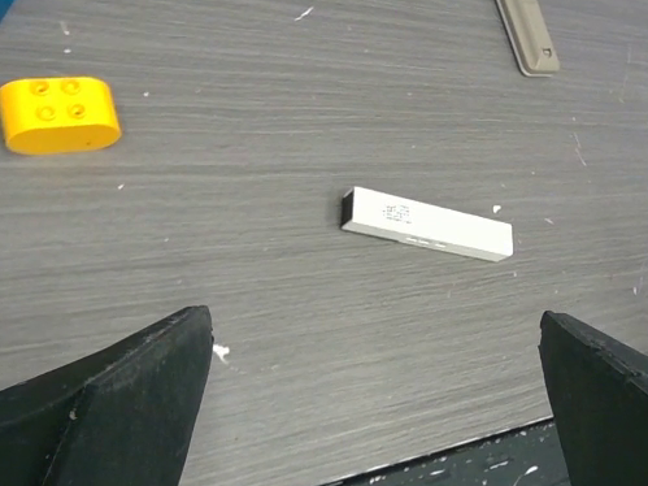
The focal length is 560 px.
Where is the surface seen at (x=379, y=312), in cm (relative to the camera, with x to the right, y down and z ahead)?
(4.4, 5.4, 43.3)

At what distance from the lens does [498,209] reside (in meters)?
0.51

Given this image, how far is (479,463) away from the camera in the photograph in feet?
1.40

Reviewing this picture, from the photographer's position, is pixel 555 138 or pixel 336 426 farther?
pixel 555 138

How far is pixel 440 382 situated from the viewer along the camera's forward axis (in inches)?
17.13

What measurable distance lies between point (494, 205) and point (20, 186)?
0.37 meters

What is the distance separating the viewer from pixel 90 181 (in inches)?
15.03

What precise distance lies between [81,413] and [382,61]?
0.47 m

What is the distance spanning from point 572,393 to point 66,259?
0.33m

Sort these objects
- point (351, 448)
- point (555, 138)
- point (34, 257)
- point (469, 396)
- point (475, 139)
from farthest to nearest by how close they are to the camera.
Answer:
point (555, 138)
point (475, 139)
point (469, 396)
point (351, 448)
point (34, 257)

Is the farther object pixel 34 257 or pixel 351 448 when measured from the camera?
pixel 351 448

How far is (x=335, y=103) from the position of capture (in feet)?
1.55

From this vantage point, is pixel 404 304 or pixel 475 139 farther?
pixel 475 139

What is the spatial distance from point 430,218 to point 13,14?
0.32 metres

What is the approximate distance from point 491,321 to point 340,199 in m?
0.17

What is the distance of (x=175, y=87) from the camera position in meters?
0.42

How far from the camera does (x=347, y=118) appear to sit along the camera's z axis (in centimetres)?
47.3

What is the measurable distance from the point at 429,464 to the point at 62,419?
0.37 metres

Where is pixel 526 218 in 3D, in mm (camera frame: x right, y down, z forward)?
(194, -23, 518)

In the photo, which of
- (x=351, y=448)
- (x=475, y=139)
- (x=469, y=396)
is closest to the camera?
(x=351, y=448)

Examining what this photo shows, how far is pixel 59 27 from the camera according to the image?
0.40 m

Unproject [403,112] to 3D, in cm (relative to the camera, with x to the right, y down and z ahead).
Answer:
(7.2, -11.7, 49.8)

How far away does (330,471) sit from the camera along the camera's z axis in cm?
38.4
